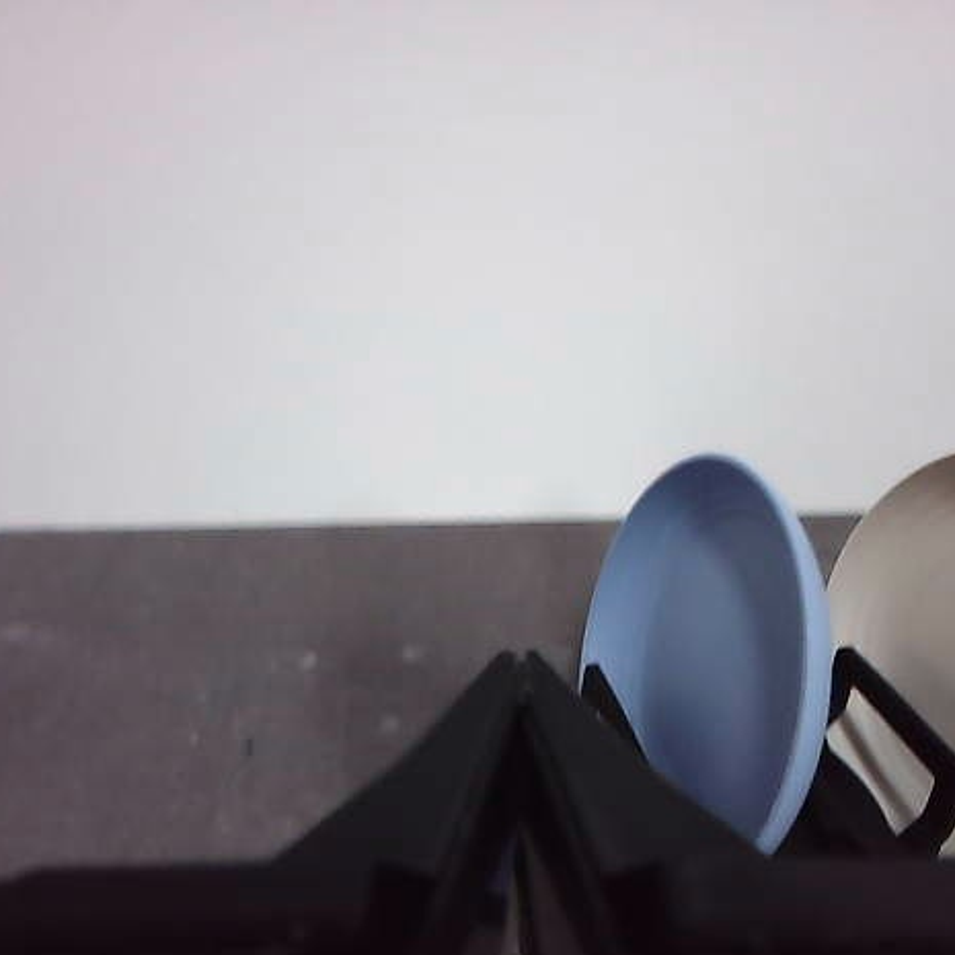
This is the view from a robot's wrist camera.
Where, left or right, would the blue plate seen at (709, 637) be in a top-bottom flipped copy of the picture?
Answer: Right
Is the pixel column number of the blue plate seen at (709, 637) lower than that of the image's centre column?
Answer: No
